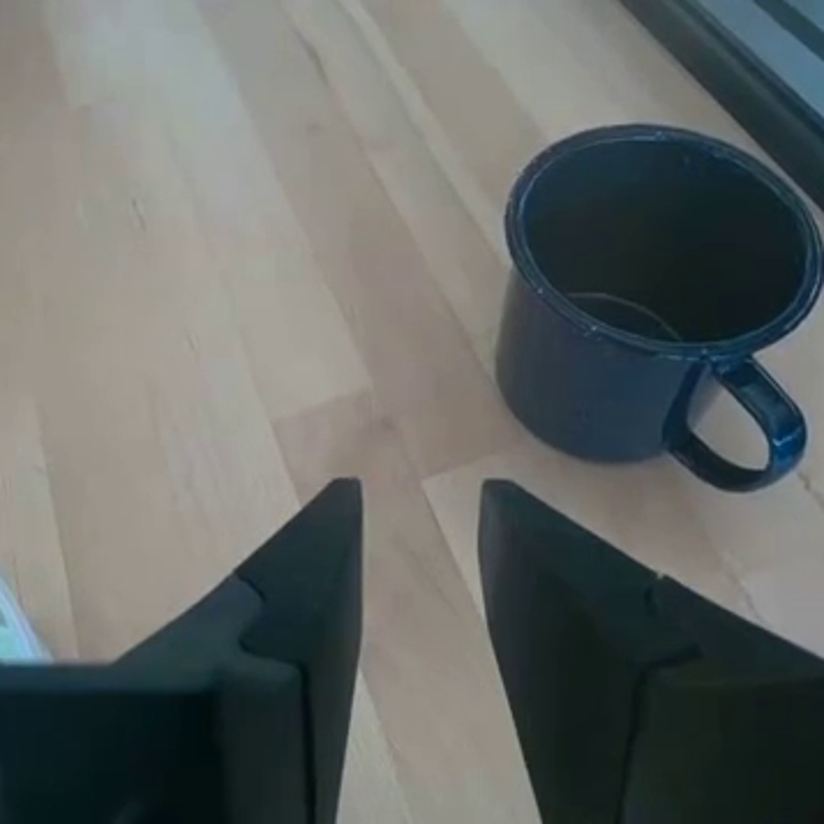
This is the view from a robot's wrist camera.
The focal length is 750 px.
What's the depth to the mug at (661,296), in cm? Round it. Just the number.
32
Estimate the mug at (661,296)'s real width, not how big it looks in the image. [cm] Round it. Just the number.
9
